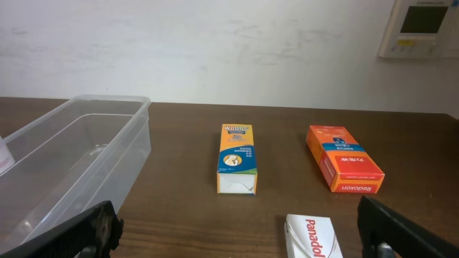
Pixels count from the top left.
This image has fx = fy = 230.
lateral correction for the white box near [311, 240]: Right 89 millimetres.
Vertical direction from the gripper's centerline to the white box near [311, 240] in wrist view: Down.
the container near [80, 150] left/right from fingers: Left 258 millimetres.
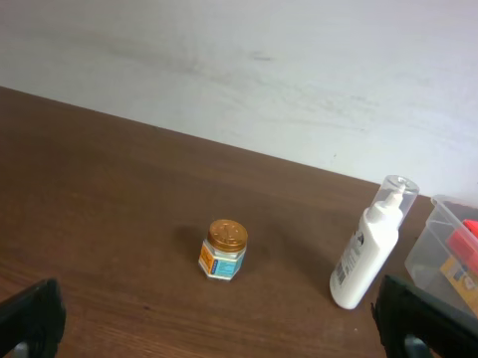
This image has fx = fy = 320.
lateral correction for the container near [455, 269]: Right 240 millimetres.
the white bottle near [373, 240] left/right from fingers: Right 131 millimetres.
